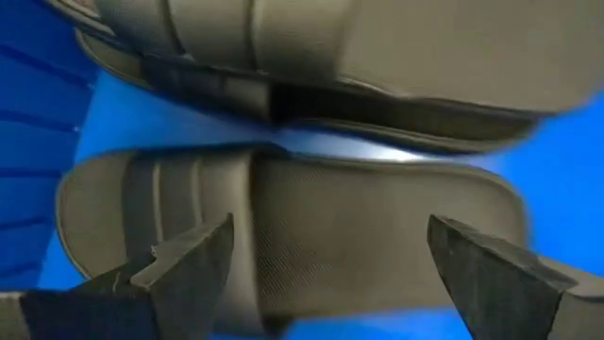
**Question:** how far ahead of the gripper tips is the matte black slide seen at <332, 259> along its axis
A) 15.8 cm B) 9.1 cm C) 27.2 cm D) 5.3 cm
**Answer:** D)

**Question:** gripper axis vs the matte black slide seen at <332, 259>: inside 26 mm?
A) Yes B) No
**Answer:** B)

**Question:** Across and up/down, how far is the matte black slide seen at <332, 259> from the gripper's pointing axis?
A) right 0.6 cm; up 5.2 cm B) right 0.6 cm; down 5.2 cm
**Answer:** B)

